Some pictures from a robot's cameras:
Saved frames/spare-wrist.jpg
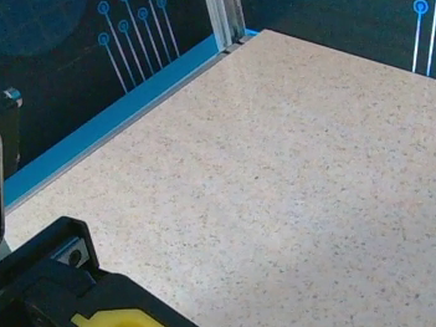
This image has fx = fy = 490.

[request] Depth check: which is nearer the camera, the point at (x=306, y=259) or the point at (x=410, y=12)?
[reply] point at (x=306, y=259)
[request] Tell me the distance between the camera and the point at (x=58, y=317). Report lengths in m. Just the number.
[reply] 0.125
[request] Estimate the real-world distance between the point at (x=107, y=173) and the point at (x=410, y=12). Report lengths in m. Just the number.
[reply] 0.412
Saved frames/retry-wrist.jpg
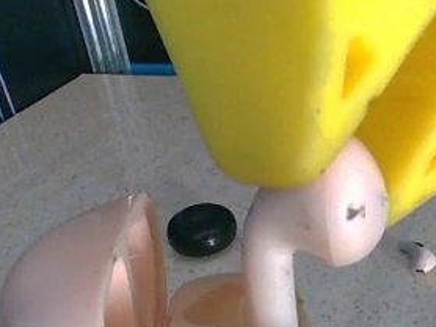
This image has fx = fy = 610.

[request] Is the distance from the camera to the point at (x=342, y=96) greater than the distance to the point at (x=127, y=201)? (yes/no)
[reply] No.
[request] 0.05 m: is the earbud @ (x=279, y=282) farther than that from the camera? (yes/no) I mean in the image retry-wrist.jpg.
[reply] Yes.
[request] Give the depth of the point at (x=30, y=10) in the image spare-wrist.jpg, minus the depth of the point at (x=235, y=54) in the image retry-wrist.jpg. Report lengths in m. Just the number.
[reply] 0.557
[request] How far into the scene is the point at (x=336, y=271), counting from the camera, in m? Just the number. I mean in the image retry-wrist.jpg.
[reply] 0.381
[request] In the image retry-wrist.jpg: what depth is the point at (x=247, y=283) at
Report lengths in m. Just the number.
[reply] 0.074
